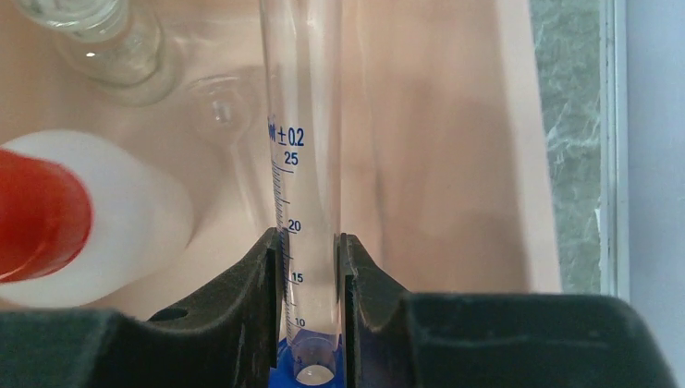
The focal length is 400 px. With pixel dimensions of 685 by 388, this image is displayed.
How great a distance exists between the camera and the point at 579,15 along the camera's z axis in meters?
0.296

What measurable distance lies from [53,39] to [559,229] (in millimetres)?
308

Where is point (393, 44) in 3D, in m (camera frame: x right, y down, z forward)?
(0.023, -0.068, 0.183)

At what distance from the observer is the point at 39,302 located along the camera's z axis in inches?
4.64

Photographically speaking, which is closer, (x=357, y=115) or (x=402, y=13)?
(x=402, y=13)

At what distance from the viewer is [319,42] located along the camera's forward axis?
0.328ft

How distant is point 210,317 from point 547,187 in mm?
93

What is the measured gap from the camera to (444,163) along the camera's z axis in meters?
0.149

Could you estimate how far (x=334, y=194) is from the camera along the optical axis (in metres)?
0.121

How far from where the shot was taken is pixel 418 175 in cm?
17.1

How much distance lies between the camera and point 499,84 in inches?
4.53

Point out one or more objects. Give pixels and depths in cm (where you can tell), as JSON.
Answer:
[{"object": "clear measuring cylinder", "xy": [300, 111]}, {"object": "squeeze bottle", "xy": [116, 208], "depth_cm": 11.9}]

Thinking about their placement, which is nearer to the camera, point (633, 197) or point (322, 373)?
point (322, 373)

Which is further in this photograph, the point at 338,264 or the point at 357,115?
the point at 357,115

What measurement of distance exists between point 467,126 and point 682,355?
282 millimetres

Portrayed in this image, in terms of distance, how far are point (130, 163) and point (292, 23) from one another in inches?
3.14

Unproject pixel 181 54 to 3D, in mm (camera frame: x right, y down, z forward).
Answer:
(-93, -81, 228)

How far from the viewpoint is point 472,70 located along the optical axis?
12.6cm
